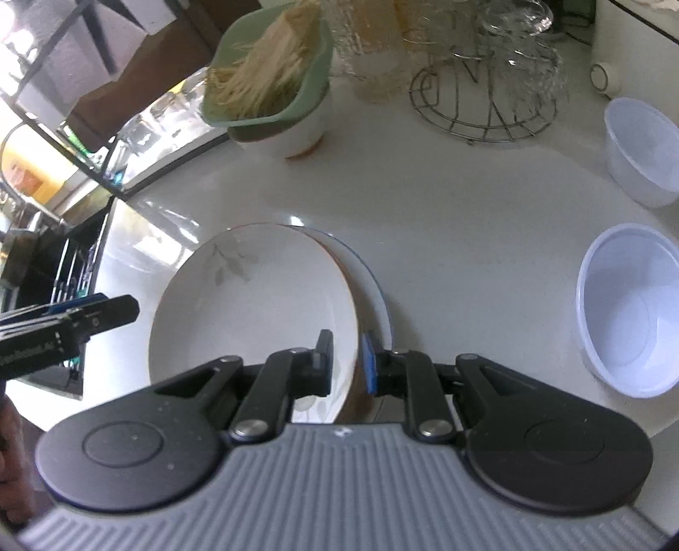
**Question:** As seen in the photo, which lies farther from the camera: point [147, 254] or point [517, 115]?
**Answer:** point [147, 254]

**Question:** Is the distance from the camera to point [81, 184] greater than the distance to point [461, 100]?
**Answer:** yes

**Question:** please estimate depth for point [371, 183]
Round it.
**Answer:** approx. 28 cm

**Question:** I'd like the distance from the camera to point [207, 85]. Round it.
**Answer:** approx. 27 cm

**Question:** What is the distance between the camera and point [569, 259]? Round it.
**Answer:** approx. 20 cm

